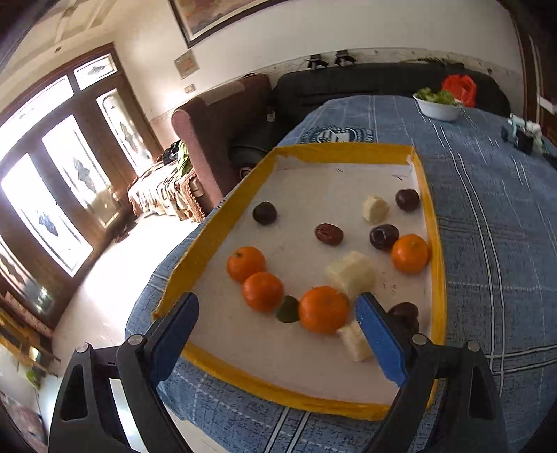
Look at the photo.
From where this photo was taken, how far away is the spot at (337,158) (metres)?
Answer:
0.313 m
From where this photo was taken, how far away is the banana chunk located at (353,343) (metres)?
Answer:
0.120 m
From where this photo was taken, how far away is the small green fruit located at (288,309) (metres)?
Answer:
0.158 m
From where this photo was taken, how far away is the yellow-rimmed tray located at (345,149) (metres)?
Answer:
0.299 m
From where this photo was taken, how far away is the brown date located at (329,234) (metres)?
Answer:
0.210 m
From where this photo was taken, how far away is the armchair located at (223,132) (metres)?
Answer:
1.278 m
